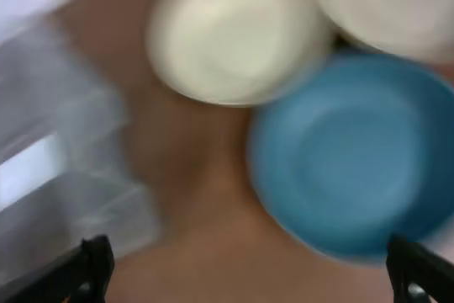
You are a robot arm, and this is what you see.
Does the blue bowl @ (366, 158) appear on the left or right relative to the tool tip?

right

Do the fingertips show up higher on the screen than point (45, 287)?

yes

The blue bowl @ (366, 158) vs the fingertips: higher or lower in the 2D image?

higher

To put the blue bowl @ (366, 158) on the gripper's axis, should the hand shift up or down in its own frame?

down

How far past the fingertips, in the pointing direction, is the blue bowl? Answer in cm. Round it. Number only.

19

